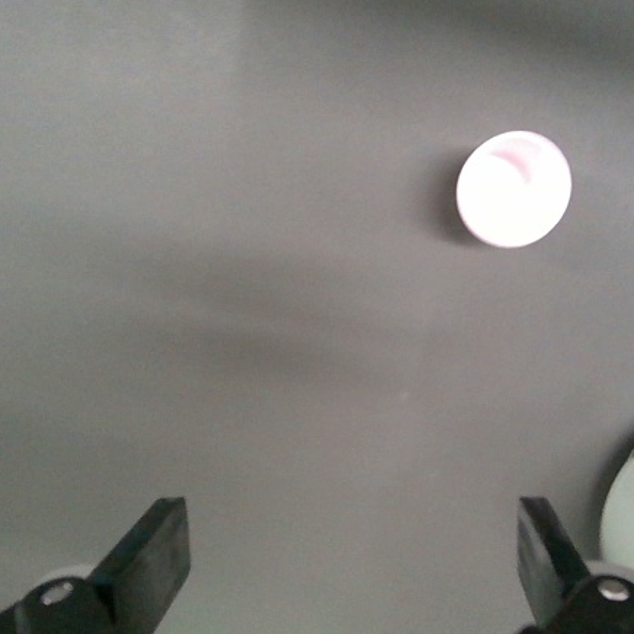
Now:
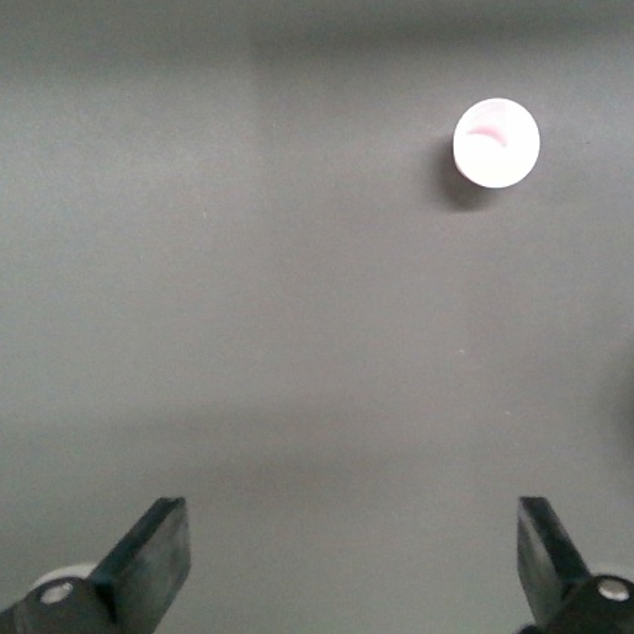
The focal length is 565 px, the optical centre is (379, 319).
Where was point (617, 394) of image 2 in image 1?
[558, 492]
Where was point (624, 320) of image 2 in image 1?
[594, 418]
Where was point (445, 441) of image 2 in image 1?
[356, 484]
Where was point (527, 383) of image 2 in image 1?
[465, 451]
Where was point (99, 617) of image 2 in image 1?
on the gripper
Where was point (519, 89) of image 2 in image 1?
[568, 118]
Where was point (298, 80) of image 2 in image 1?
[304, 21]
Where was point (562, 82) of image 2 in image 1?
[621, 126]
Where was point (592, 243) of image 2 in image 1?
[589, 324]
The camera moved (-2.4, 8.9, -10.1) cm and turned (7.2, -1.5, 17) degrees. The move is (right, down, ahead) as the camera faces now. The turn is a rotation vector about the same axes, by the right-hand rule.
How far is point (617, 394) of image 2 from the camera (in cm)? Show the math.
In image 1: (558, 492)
Lens distortion: small
Corrected for the turn = (558, 492) rotated by (-7.2, 1.5, -17) degrees = (638, 508)
Parallax in y = 508 - 394 = 114 px
Pixels from centre = 508 - 319 = 189 px
Depth = (focal length × move down - pixels from centre × move ahead) / parallax = (565 × 8.9 - 189 × (-10.1)) / 114 = (5028.5 - (-1908.9)) / 114 = 6937.4 / 114 = 60.9 cm
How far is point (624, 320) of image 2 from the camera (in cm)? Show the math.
In image 1: (594, 418)
Lens distortion: small
Corrected for the turn = (594, 418) rotated by (-7.2, 1.5, -17) degrees = (647, 421)
Parallax in y = 421 - 320 = 101 px
Pixels from centre = 421 - 319 = 102 px
Depth = (focal length × move down - pixels from centre × move ahead) / parallax = (565 × 8.9 - 102 × (-10.1)) / 101 = (5028.5 - (-1030.2)) / 101 = 6058.7 / 101 = 60.0 cm
